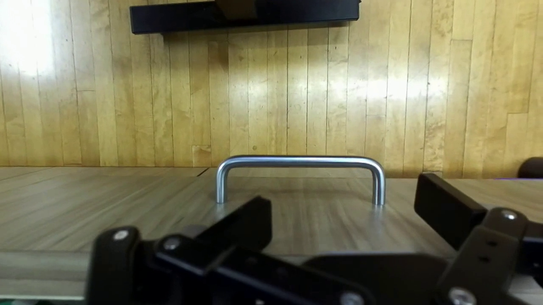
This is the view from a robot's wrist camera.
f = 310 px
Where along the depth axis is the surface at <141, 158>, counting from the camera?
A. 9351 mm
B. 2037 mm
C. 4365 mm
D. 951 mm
D
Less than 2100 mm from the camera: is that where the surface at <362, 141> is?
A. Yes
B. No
A
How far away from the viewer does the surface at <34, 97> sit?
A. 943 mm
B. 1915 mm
A
